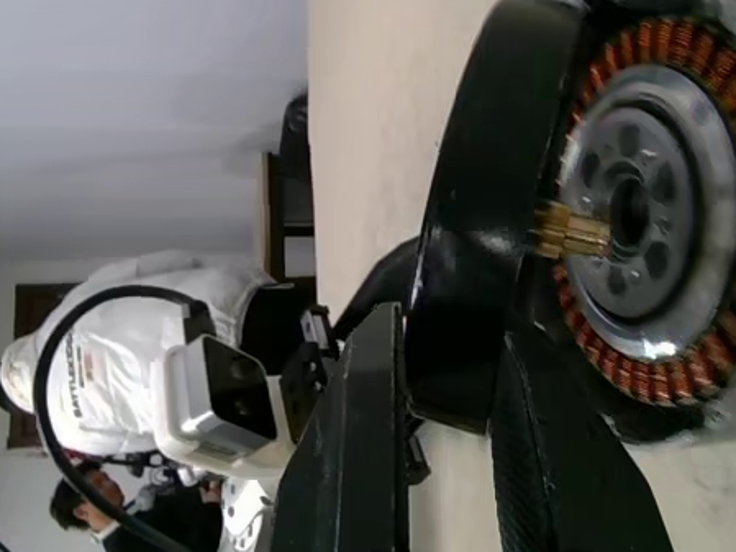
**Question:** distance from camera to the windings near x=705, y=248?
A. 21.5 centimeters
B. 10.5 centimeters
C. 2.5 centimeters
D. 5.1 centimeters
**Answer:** B

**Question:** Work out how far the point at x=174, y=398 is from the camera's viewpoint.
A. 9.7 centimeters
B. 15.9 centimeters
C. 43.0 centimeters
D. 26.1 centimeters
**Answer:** D

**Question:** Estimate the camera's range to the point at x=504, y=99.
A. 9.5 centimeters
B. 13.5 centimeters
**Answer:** A

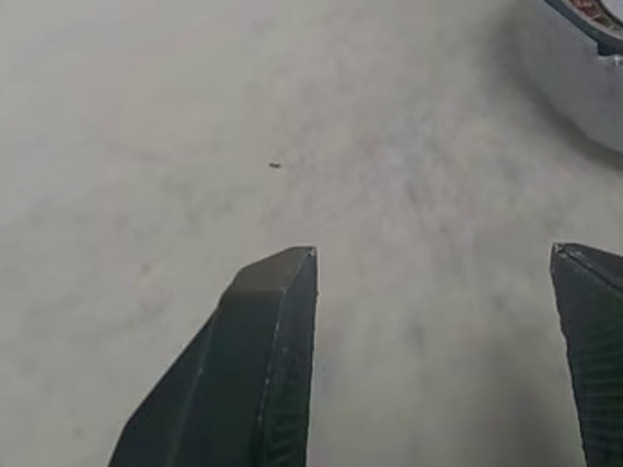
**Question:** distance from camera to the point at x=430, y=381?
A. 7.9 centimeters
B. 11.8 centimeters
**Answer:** B

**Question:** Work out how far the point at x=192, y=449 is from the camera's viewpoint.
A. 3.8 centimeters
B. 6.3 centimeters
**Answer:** B

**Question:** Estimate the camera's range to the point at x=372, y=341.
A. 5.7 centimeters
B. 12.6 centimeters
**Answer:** B

